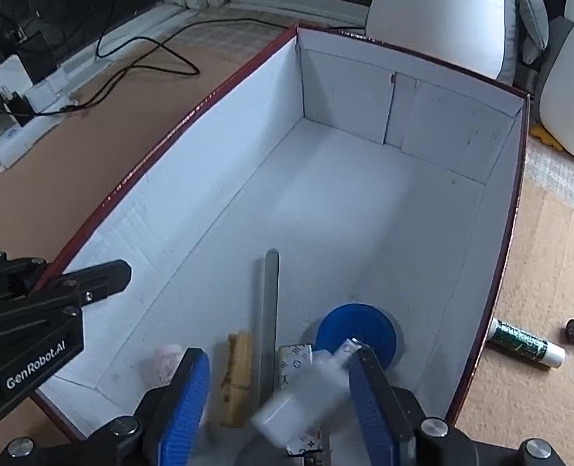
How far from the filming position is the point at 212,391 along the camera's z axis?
0.684 feet

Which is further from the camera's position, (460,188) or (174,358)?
(460,188)

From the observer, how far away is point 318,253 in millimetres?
259

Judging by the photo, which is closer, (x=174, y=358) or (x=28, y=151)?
(x=174, y=358)

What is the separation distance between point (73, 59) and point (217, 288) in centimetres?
46.3

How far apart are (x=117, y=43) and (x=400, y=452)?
2.031ft

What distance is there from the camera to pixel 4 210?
1.048ft

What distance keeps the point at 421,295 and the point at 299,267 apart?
3.49 inches

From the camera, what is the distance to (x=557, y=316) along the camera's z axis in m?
0.218

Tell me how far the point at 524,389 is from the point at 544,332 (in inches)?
1.89

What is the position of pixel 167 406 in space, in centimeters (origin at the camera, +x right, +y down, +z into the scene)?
(-3.1, 4.4, 8.2)

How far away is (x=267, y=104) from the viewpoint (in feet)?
0.910

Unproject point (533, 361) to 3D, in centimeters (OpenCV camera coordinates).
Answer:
(17.5, 8.6, 20.3)

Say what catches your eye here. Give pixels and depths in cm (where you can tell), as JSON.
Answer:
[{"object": "patterned packet", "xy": [294, 361]}, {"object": "green-and-white tube", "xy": [527, 342], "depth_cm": 19.7}, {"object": "blue lid", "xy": [356, 332]}, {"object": "wooden clothespin", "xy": [237, 385], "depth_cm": 20.3}, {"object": "power strip", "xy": [30, 120], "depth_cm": 36.4}, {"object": "white plug charger", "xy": [306, 399], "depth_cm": 16.1}]

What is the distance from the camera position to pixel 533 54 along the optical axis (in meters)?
0.285

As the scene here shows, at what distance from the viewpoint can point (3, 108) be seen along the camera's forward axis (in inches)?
13.86

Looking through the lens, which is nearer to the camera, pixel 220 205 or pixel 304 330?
pixel 304 330

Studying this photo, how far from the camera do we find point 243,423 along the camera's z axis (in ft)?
0.631
